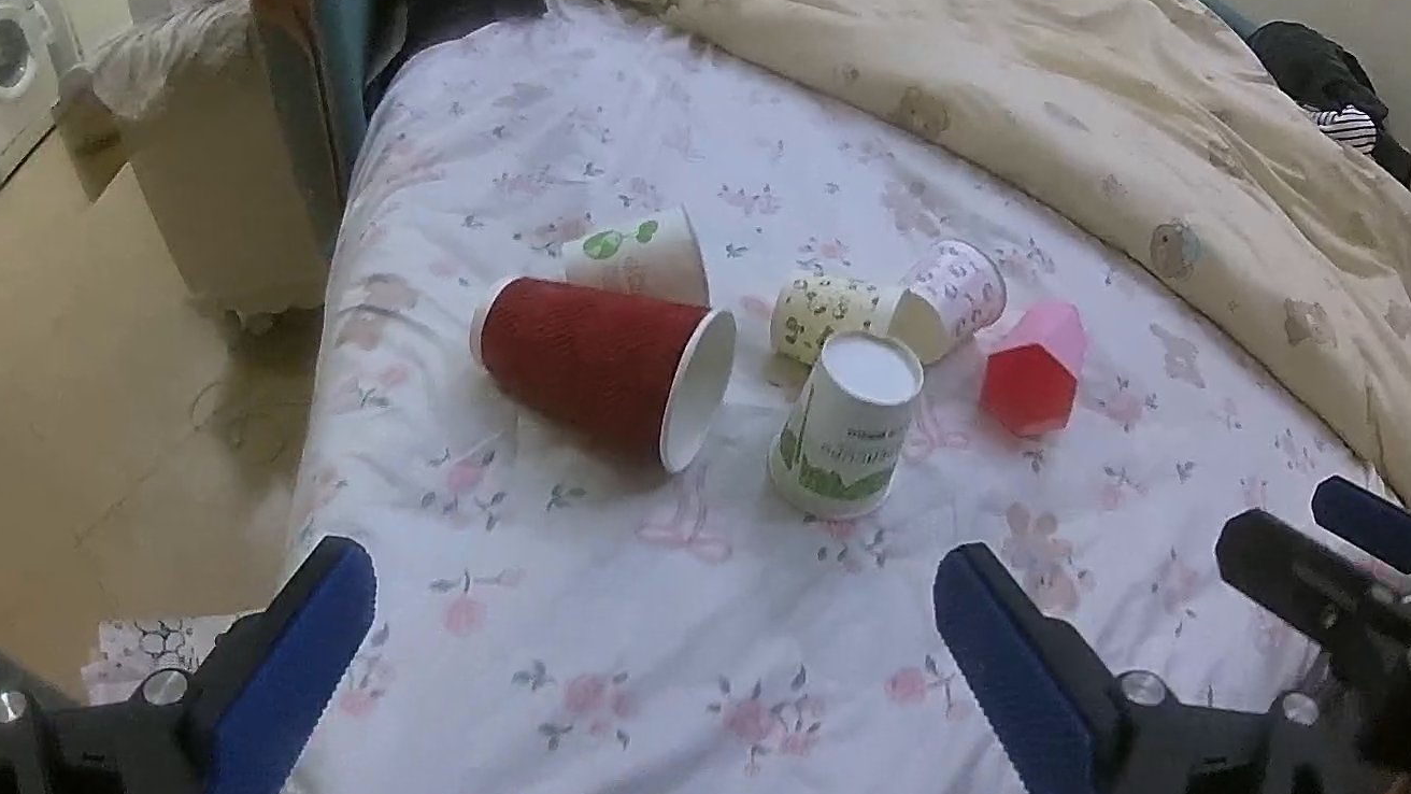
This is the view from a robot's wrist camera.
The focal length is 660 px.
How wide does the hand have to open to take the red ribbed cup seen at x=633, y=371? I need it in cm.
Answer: 7.3cm
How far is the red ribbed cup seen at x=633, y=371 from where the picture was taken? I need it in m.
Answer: 0.304m
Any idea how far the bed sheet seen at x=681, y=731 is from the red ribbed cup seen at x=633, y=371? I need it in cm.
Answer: 16.1cm
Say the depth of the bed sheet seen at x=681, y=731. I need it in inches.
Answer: 9.6in
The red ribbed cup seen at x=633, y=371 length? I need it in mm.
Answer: 137mm
